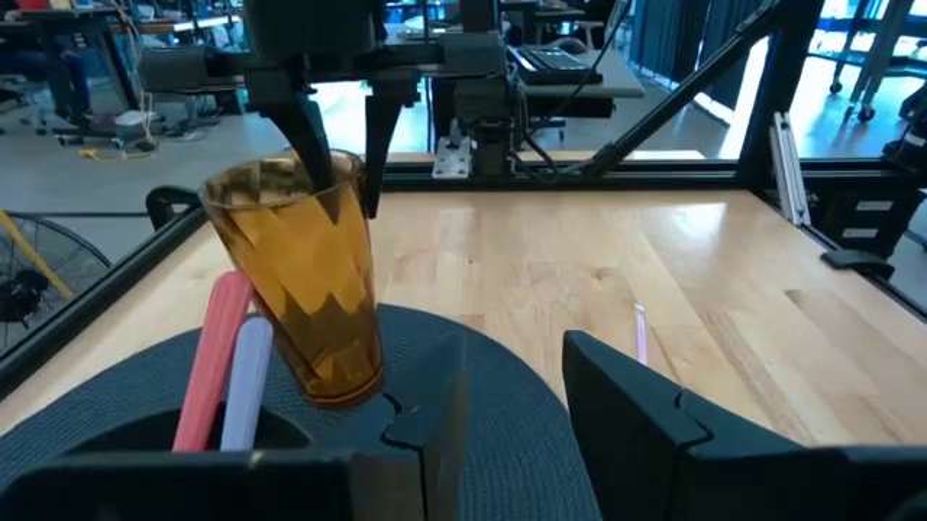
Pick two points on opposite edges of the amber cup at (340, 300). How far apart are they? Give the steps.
Actual size ≈ 16.9 cm
Endpoints: (269, 158), (380, 380)
Size in pixels = sqrt((380 - 269)^2 + (380 - 158)^2) = 248 px
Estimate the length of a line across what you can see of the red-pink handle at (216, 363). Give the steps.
Actual size ≈ 1.8 cm
Endpoints: (194, 358), (229, 367)
Size in pixels = sqrt((229 - 194)^2 + (367 - 358)^2) = 36 px
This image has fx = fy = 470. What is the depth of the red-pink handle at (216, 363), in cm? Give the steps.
Depth = focal length * actual size / size in pixels = 470 * 1.8 / 36 = 23.5 cm
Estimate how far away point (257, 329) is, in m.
0.231
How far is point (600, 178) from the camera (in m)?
0.649
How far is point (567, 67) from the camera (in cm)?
95.8
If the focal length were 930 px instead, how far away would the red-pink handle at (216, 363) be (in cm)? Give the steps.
Depth = focal length * actual size / size in pixels = 930 * 1.8 / 36 = 46.5 cm
